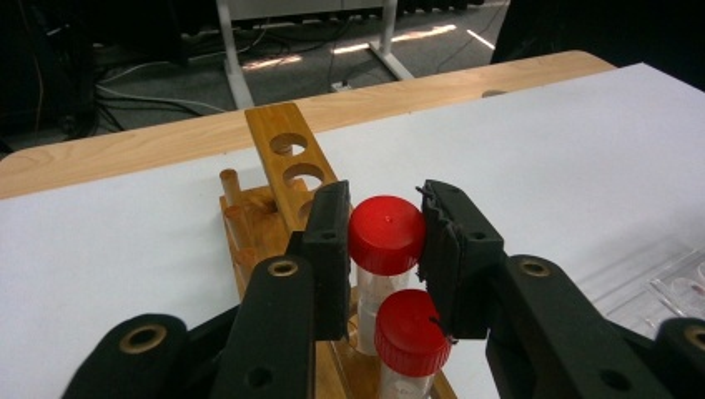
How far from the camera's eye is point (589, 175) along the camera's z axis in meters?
0.344

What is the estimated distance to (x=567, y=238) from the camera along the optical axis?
28.9 cm

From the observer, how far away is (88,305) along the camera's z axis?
0.228m

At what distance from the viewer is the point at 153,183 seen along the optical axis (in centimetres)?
30.4

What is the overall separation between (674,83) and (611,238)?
350 millimetres

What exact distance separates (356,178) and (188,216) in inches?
5.58

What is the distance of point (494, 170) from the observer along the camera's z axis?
0.341 m

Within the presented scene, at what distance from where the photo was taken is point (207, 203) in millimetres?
292

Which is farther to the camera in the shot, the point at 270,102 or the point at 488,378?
the point at 270,102

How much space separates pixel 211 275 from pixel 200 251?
2.3 centimetres

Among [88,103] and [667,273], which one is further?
[88,103]

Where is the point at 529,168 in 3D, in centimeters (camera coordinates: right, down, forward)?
(17.0, -3.0, 34.7)

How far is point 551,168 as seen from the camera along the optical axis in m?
0.349

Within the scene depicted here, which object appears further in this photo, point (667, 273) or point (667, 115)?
point (667, 115)

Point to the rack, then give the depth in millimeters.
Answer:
[278, 142], 222 millimeters

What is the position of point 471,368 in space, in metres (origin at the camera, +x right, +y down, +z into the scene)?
(0.071, 0.101, 0.215)

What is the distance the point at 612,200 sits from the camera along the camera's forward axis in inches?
12.69

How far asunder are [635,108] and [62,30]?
67.23 inches
